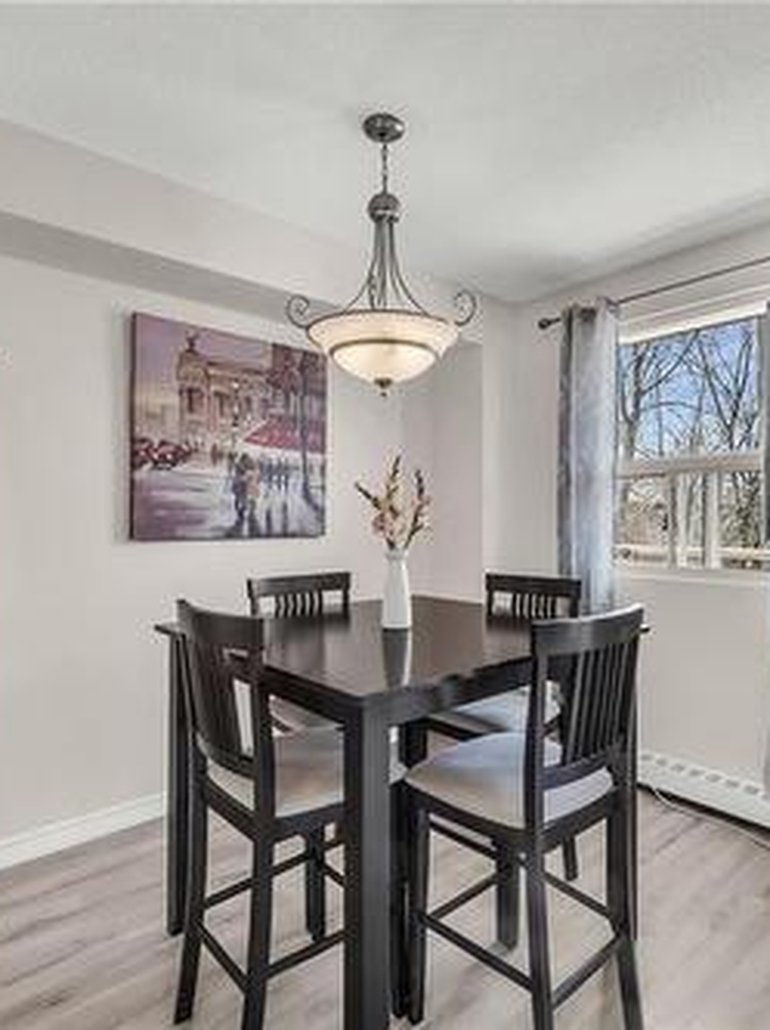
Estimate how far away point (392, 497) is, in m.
2.061
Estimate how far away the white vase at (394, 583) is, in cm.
214.1
